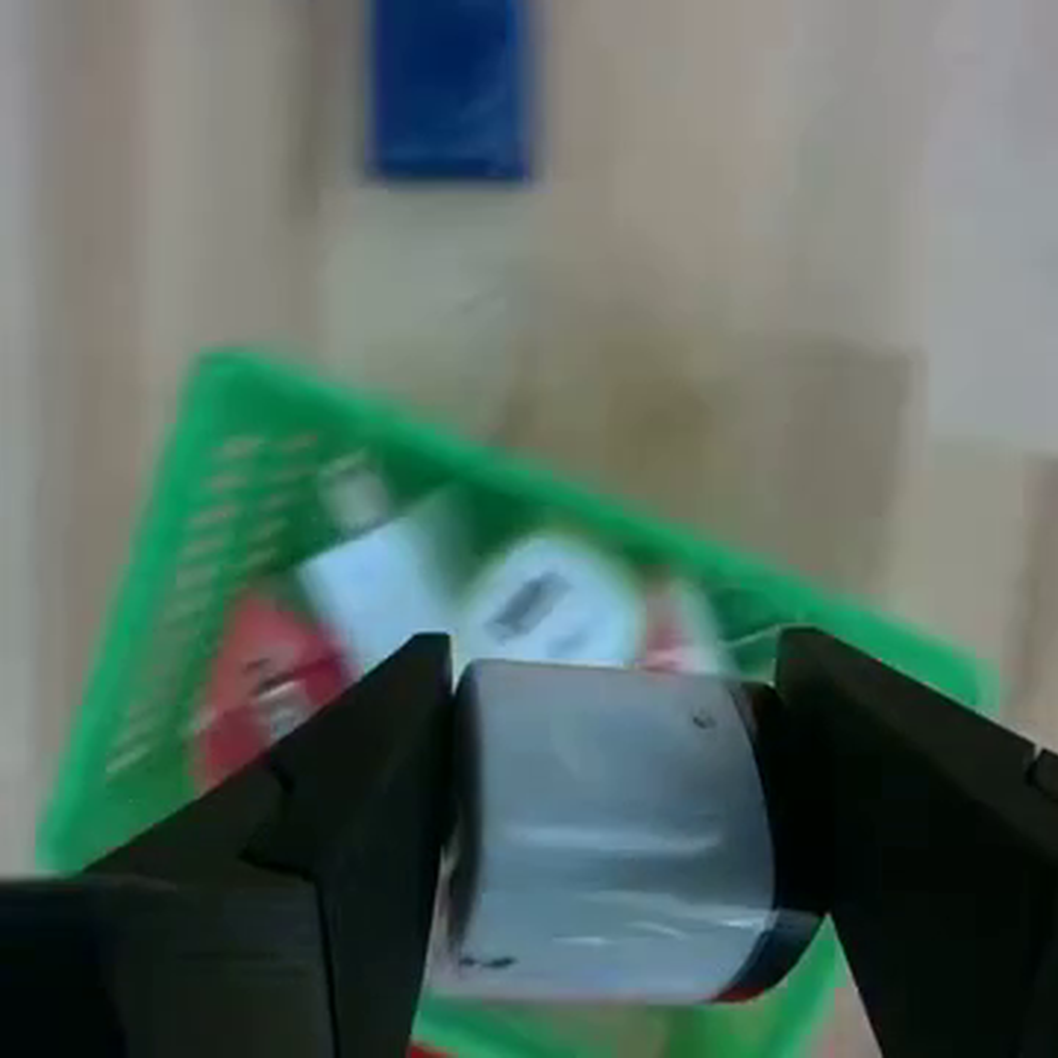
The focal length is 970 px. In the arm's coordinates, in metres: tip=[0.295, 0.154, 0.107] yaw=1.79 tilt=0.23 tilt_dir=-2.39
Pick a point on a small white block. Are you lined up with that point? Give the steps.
Small white block: pixel (601, 824)
Where the gripper would land: (644, 685)
Gap right in the picture: about -0.003 m
Gap up in the picture: about -0.005 m
Picture right, in the arm's axes = (cos(yaw), sin(yaw)) = (cos(1.79), sin(1.79)) = (-0.217, 0.976)
Picture up, in the arm's axes = (-sin(yaw), cos(yaw)) = (-0.976, -0.217)
Move = gap right * picture right + gap up * picture up = -0.003 * (-0.217, 0.976) + (-0.005) * (-0.976, -0.217) = (0.006, -0.002) m
Goal = tip + move = (0.295, 0.154) + (0.006, -0.002) = (0.301, 0.152) m
Distance to move = sqrt(0.006^2 + (-0.002)^2) = 0.006 m
Lined up (within 0.02 m)? 0.006 < 0.02, so yes
